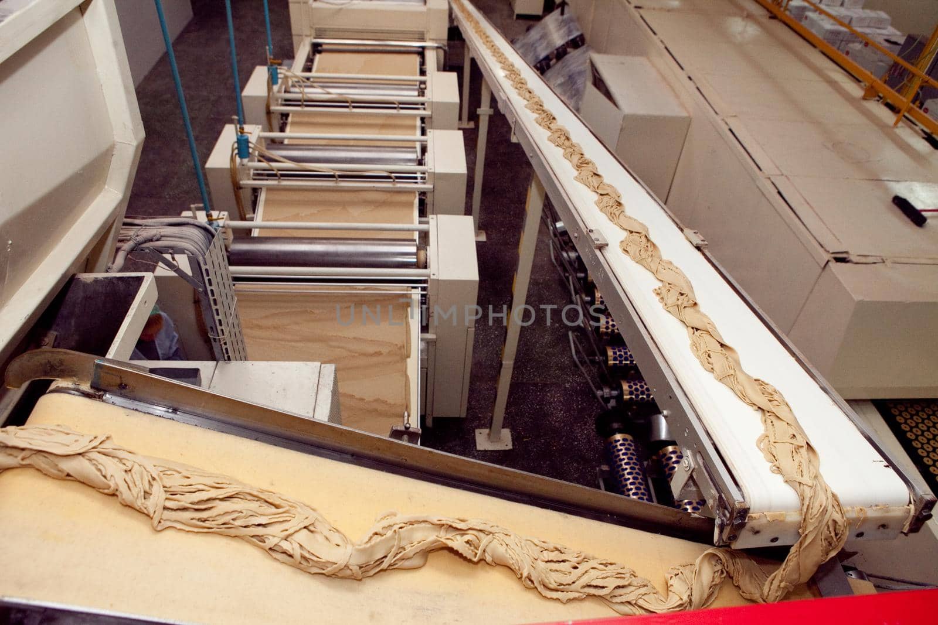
### Looking from the camera, how much further away is the white machine housing at (434, 161) than the metal roller at (326, 252)? Answer in a sentence.
The range offset of the white machine housing at (434, 161) beyond the metal roller at (326, 252) is 72 centimetres.

### What's the depth to pixel (270, 206)? Answer in a sentence.
Along the camera's viewing axis, pixel (270, 206) is 481 centimetres out.

### How far into the scene is pixel (786, 256), counting from the camera? Answer in a sentence.
Looking through the camera, pixel (786, 256) is about 354 centimetres away.

### Next: pixel (449, 324) or pixel (315, 40), which is closer to the camera? Answer in a sentence.
Of pixel (315, 40) and pixel (449, 324), the one nearer the lens is pixel (449, 324).

